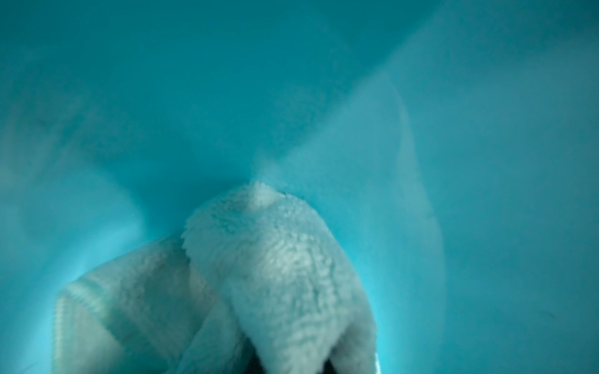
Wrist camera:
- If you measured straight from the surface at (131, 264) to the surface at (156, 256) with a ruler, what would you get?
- Approximately 0.8 cm.
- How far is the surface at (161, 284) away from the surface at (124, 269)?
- Approximately 1.5 cm.
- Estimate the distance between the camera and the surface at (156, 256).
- Approximately 8.6 cm.
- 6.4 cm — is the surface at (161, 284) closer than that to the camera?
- No.
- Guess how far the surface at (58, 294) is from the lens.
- Approximately 7.6 cm.
